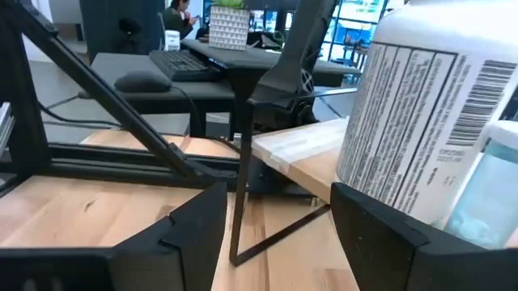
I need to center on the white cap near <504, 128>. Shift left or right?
Right
